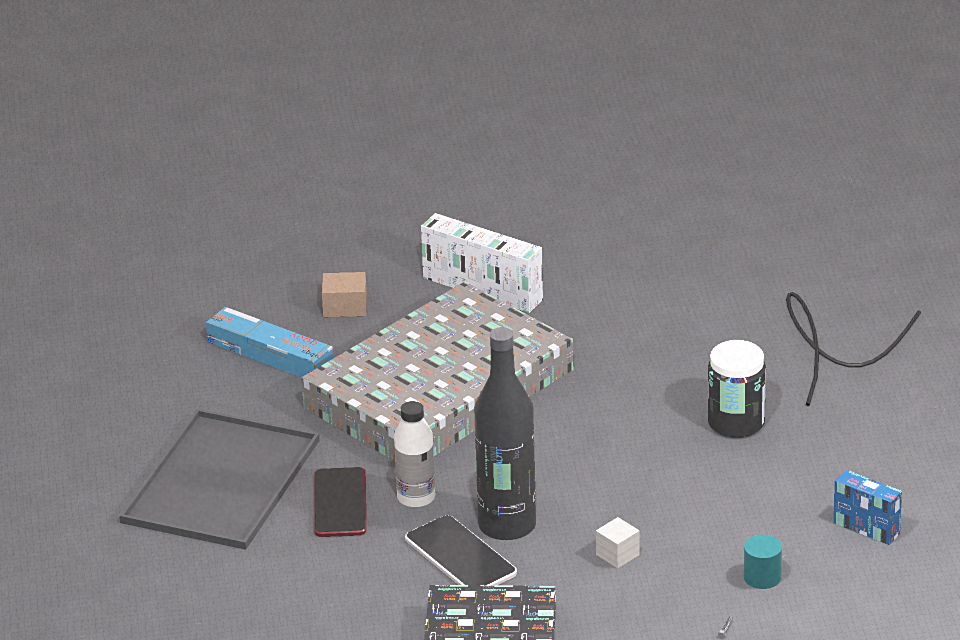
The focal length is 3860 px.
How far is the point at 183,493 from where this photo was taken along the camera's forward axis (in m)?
5.118

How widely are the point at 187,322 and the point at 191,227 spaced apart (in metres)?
0.245

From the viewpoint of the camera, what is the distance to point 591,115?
587.8 cm

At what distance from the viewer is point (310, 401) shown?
5253 mm

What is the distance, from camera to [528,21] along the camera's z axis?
611.6 cm

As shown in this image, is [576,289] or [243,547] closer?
[243,547]

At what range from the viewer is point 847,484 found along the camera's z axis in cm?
498.2

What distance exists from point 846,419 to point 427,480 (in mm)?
589

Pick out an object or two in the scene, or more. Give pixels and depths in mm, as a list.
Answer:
- bottle (414, 457): 5038 mm
- box (267, 342): 5344 mm

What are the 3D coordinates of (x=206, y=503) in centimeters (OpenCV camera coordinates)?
(-36.1, 24.2, 509.9)

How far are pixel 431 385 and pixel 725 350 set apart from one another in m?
0.401

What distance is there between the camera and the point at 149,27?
6134 millimetres

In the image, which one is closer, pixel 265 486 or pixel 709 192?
pixel 265 486

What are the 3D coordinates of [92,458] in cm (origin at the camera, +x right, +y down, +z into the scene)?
(-52.1, 18.6, 519.3)

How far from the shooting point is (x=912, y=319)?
17.709ft

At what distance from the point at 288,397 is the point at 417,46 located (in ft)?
3.114

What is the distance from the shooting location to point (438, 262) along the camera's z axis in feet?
18.023
